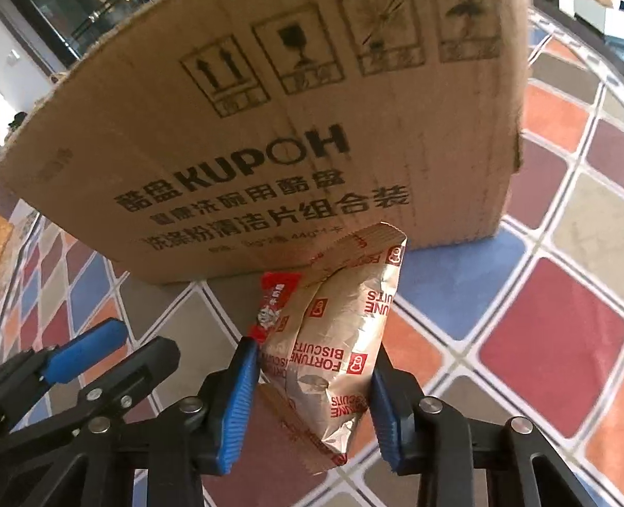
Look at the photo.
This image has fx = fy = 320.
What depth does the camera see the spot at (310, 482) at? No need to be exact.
around 12 centimetres
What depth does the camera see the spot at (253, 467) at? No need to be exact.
around 13 centimetres
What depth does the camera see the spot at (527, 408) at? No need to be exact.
around 10 centimetres
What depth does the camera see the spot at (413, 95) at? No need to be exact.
around 8 centimetres
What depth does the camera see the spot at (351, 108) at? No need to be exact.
around 8 centimetres
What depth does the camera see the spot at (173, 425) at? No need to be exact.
around 6 centimetres
